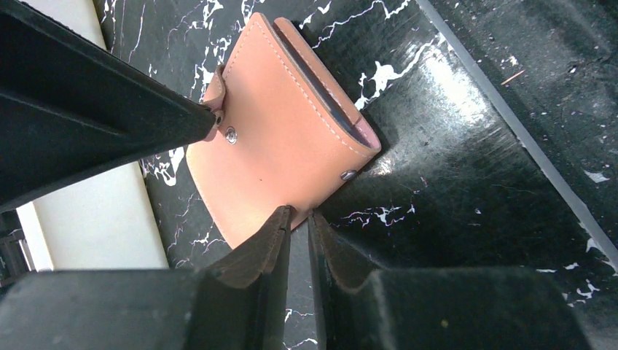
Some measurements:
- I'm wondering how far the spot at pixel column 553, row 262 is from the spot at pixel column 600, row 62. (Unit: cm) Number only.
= 6
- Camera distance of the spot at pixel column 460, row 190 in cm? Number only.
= 11
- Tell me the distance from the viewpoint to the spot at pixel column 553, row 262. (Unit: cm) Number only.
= 9
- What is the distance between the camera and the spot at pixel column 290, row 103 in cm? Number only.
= 13
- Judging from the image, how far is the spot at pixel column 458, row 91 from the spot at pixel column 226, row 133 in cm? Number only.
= 10
